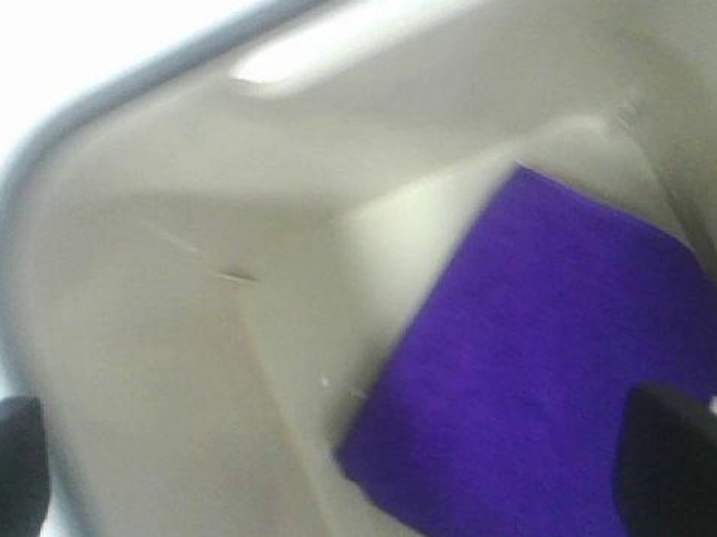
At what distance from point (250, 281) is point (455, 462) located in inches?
4.95

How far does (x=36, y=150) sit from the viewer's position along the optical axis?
186 mm

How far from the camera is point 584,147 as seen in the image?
0.35 m

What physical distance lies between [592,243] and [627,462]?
0.23 metres

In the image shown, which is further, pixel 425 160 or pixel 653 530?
pixel 425 160

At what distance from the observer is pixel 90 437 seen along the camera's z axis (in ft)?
0.68

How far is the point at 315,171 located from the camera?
277mm

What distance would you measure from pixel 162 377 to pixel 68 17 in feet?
0.70

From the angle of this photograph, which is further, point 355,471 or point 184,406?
point 355,471

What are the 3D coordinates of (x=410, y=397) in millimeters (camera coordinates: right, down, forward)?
(24, 58, 343)

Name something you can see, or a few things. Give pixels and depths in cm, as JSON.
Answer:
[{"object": "folded purple towel", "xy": [548, 397], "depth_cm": 33.7}]

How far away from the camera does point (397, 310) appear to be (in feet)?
1.17

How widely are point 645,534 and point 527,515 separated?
0.24 meters

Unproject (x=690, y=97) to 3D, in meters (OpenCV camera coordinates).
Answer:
(0.124, -0.064, 0.288)

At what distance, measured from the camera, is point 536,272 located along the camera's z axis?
0.34 metres

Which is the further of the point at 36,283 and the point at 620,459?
the point at 36,283

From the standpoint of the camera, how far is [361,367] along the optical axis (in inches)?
14.00

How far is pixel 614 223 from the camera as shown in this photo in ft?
1.11
